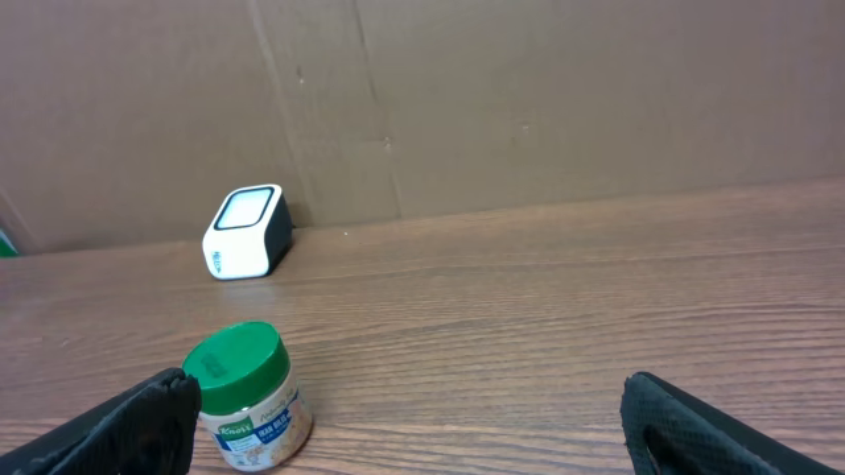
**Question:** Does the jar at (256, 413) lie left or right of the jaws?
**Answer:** left

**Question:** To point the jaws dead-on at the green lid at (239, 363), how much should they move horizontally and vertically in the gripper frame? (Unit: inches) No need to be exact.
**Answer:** 5 inches left, 5 inches down

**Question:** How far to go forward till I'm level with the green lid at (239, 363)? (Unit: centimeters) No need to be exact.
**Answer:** 15 centimeters

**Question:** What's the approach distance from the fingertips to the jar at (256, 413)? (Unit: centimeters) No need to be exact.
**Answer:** 13 centimeters

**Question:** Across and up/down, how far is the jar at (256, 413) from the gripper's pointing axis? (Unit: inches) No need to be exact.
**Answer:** 4 inches left, 6 inches down

